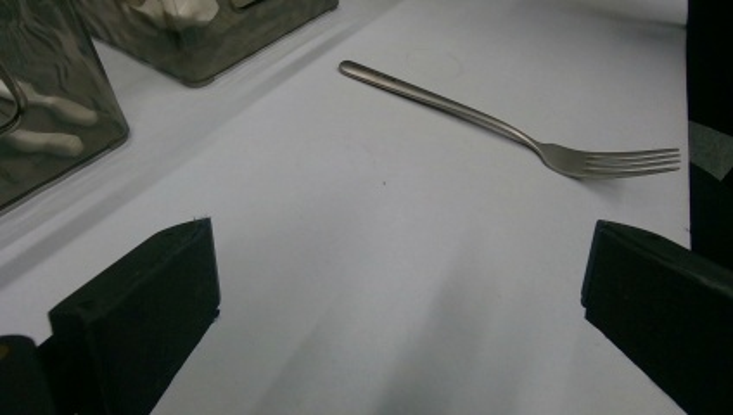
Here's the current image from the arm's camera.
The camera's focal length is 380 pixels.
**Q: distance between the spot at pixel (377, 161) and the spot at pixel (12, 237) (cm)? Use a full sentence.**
Taking depth into account, the spot at pixel (377, 161) and the spot at pixel (12, 237) are 15.6 cm apart.

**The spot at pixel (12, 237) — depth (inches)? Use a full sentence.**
In camera coordinates, the spot at pixel (12, 237) has a depth of 5.7 in.

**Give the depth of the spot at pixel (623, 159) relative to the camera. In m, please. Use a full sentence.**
The camera is separated from the spot at pixel (623, 159) by 0.198 m.

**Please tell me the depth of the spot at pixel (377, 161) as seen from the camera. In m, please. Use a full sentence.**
The distance between the lens and the spot at pixel (377, 161) is 0.195 m.

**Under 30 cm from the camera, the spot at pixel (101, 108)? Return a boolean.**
True

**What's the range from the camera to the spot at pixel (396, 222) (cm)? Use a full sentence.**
In camera coordinates, the spot at pixel (396, 222) has a depth of 17.3 cm.

